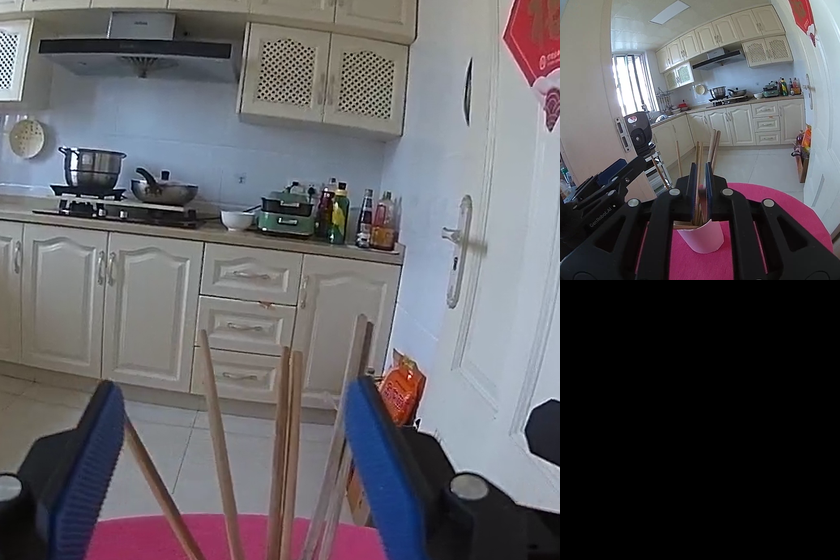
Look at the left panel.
(1) I need to know: is the chopsticks at (281,493) over 0.41 meters from the camera?
Solution: No
(2) Could you check if the steel pot at (92,165) is closer to the camera than 1 meter?
Solution: No
(3) Say the depth of the spot at pixel (224,148).
Solution: 2.38 meters
(4) distance from camera to the spot at pixel (210,271)?
Solution: 2.02 meters
(5) How far is the chopsticks at (281,493) away from the steel pot at (92,165)?
Solution: 2.20 meters
